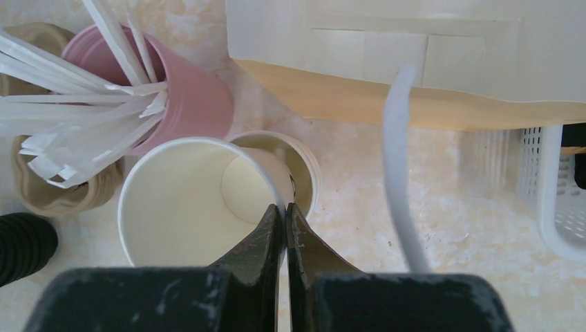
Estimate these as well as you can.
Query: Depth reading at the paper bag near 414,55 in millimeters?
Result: Approx. 356 millimetres
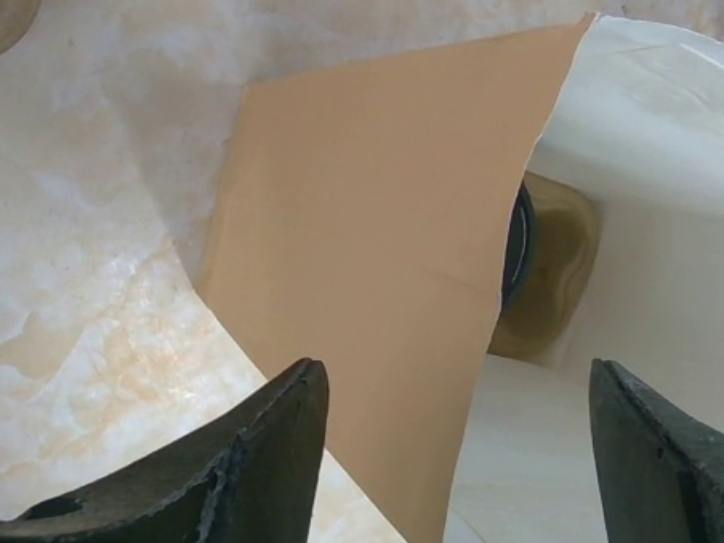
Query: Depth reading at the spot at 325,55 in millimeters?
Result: Approx. 382 millimetres
